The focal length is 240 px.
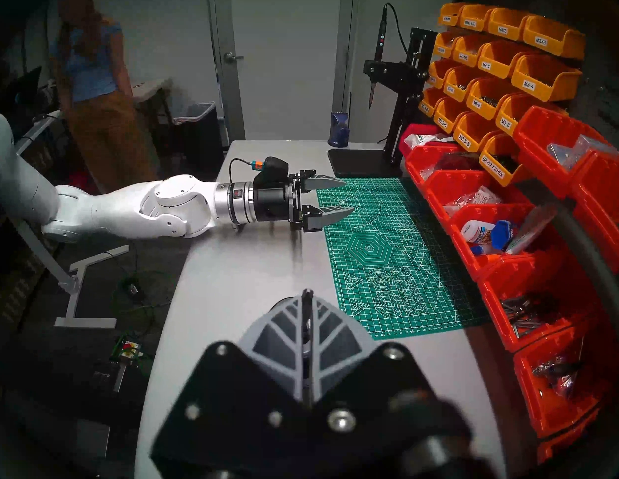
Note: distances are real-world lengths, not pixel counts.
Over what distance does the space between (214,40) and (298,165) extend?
184.4 centimetres

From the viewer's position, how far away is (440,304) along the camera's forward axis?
0.401 m

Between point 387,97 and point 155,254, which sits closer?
point 387,97

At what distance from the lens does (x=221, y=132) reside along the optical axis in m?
2.306

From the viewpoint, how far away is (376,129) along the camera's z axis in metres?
1.462

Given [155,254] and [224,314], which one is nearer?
[224,314]

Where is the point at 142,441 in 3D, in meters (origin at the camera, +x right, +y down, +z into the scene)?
(-0.211, 0.256, 0.237)

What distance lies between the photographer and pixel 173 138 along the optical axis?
2.039 meters

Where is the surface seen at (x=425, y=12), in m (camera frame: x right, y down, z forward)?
(0.472, -0.917, 0.770)

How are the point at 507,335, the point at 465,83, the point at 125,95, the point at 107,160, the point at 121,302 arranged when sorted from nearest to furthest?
the point at 507,335
the point at 465,83
the point at 125,95
the point at 107,160
the point at 121,302

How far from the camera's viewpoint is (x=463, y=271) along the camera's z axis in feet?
1.484

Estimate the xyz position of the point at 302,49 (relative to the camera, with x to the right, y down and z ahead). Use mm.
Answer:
(-54, -1538, 1769)

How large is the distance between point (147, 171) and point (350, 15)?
1.869 metres

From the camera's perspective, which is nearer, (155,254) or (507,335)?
(507,335)

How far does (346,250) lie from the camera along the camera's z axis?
47.9 centimetres

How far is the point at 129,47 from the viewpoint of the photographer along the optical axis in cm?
158.6

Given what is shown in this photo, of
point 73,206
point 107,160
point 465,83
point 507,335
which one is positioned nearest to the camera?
point 507,335

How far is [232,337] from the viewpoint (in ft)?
1.143

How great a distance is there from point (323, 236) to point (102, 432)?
0.981 m

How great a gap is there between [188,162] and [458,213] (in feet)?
7.652

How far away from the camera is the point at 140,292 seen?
1.327 metres

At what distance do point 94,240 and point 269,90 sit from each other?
1893 millimetres

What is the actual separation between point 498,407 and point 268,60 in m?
2.385
